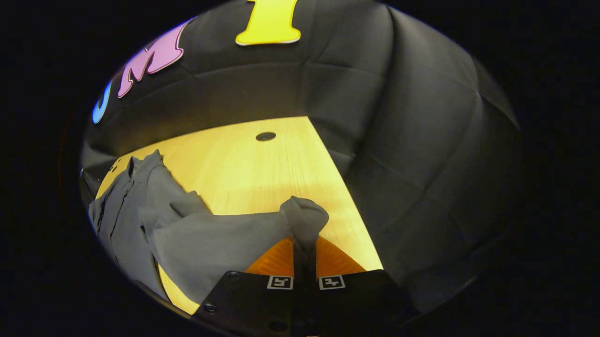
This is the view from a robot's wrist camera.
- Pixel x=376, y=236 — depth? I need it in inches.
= 19.2
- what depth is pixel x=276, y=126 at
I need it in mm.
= 436
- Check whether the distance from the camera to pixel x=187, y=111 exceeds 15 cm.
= Yes
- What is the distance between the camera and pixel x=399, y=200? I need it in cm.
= 38.3
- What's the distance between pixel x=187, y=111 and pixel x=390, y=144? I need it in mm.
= 642
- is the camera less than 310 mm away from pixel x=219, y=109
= No
